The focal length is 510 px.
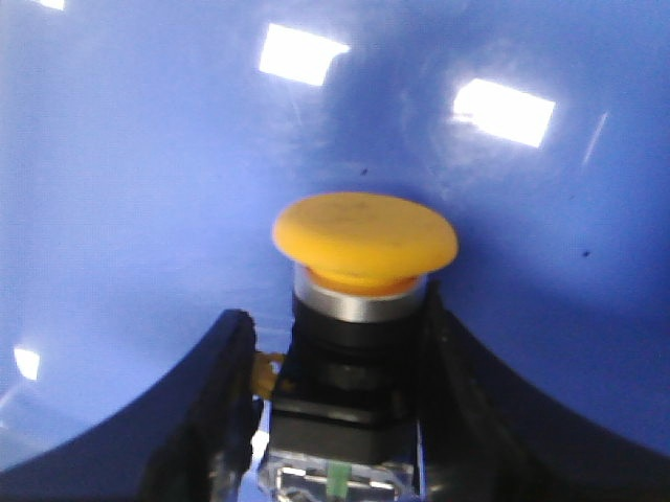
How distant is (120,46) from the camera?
13.7cm

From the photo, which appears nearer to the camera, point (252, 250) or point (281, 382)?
point (281, 382)

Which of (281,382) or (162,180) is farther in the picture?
(162,180)

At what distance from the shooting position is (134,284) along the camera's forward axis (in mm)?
156

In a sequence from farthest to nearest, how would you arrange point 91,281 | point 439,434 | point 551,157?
point 91,281
point 551,157
point 439,434

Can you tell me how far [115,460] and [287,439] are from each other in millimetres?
52

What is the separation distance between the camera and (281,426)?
0.362 feet

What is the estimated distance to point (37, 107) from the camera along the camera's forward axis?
0.472ft

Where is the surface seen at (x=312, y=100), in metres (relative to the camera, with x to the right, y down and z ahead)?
(-0.006, -0.033, 0.134)

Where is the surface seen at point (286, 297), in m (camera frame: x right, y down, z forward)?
(-0.015, 0.020, 0.150)

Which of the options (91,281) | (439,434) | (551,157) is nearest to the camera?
(439,434)

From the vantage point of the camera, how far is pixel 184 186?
145 millimetres

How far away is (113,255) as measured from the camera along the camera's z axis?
15.4 centimetres

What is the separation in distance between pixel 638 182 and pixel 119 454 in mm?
126

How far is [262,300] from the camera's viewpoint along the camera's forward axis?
0.498ft

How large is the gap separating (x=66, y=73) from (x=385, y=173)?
9.1 centimetres

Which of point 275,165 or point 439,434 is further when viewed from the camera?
point 275,165

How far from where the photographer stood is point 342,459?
0.110m

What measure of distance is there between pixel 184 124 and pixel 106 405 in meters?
0.098

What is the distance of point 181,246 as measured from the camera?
15.1cm

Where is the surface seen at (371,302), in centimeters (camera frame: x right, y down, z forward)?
(0.7, 1.6, 10.9)

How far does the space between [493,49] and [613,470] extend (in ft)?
0.315

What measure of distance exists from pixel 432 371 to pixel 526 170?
2.31 inches
